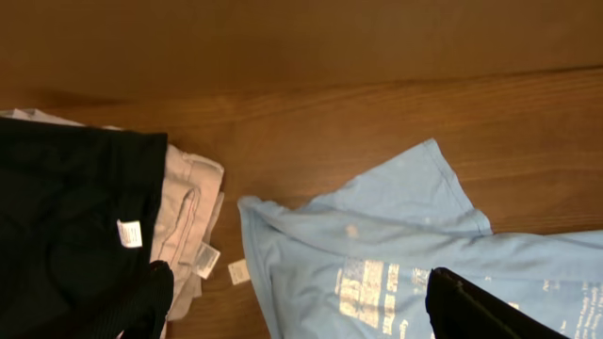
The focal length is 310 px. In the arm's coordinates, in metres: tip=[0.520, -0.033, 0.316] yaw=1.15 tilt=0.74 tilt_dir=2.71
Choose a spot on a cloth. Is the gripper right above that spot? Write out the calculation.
Cloth: at (344, 253)
Where the gripper would land: (297, 263)
Gap right in the image ≈ 0.061 m
Gap up in the image ≈ 0.013 m
Image right, in the arm's axes = (cos(yaw), sin(yaw)) = (cos(1.15), sin(1.15)) = (0.408, 0.913)
Image up, in the arm's axes = (-sin(yaw), cos(yaw)) = (-0.913, 0.408)
Move = gap right * image right + gap up * image up = 0.061 * (0.408, 0.913) + 0.013 * (-0.913, 0.408) = (0.013, 0.061) m
New position = tip + move = (0.520, -0.033) + (0.013, 0.061) = (0.533, 0.028) m
Distance to move = sqrt(0.013^2 + 0.061^2) = 0.062 m
Lined up (within 0.02 m)? 0.062 >= 0.02, so no
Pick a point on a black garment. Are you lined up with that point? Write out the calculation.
Black garment: at (82, 173)
Where the gripper would land: (297, 263)
Gap right in the image ≈ -0.235 m
Gap up in the image ≈ 0.092 m
Image right, in the arm's axes = (cos(yaw), sin(yaw)) = (cos(1.15), sin(1.15)) = (0.408, 0.913)
Image up, in the arm's axes = (-sin(yaw), cos(yaw)) = (-0.913, 0.408)
Move = gap right * image right + gap up * image up = -0.235 * (0.408, 0.913) + 0.092 * (-0.913, 0.408) = (-0.180, -0.177) m
New position = tip + move = (0.520, -0.033) + (-0.180, -0.177) = (0.340, -0.210) m
Distance to move = sqrt((-0.180)^2 + (-0.177)^2) = 0.252 m
Lined up (within 0.02 m)? 0.252 >= 0.02, so no
